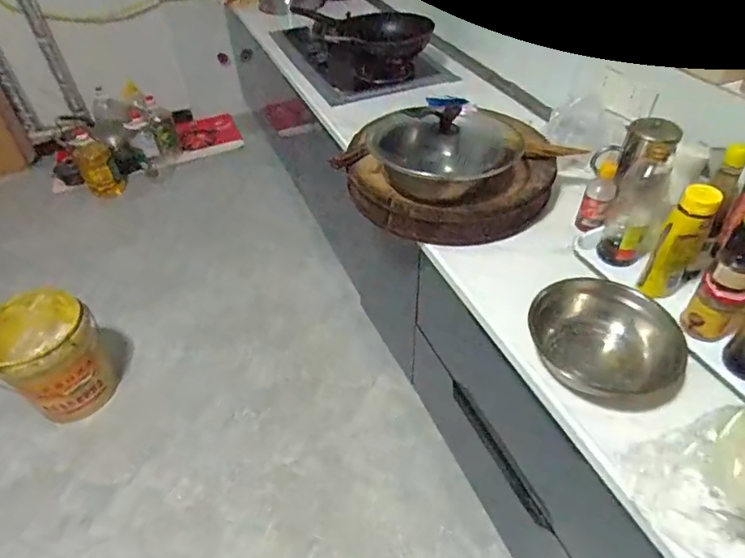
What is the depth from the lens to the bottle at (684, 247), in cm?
85.4
